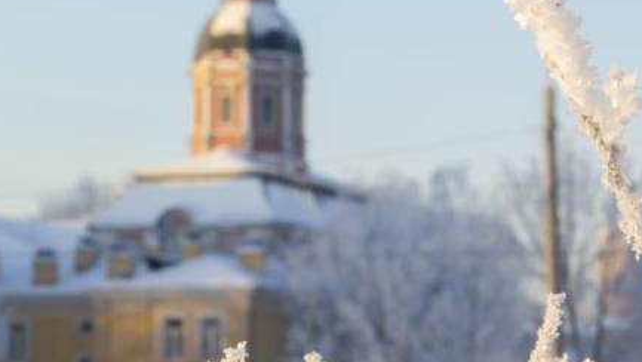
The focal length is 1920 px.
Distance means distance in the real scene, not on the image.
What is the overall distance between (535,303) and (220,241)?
14.0 m

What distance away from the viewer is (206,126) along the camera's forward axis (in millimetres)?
72917

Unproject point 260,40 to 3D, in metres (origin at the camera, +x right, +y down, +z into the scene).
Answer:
(-2.29, -5.29, 72.37)

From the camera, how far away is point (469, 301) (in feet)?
154

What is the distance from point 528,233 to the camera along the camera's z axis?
1872 inches

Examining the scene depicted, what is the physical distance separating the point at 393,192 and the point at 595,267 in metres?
7.53

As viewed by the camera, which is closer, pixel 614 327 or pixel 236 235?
pixel 614 327

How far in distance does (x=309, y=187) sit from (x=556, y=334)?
6510 centimetres

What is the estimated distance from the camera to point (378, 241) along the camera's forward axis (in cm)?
4868

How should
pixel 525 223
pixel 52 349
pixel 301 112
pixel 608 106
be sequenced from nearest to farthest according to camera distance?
pixel 608 106 → pixel 525 223 → pixel 52 349 → pixel 301 112

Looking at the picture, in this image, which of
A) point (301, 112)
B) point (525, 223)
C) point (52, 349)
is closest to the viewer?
point (525, 223)

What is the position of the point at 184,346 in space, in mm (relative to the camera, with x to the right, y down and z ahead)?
(-3830, 4642, 54005)

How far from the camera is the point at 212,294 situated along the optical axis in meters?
53.8

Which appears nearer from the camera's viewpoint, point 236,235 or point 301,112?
point 236,235

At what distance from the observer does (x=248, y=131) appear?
71913mm

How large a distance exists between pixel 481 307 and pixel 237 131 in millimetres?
26694

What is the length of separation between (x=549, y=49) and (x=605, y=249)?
45.8 m

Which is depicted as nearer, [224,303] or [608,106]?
[608,106]

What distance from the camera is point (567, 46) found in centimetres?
179

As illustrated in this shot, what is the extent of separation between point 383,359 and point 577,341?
16.0ft

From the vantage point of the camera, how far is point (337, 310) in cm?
4874

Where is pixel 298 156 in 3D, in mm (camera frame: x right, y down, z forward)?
(-846, -929, 73090)

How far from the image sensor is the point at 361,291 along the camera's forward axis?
47594mm
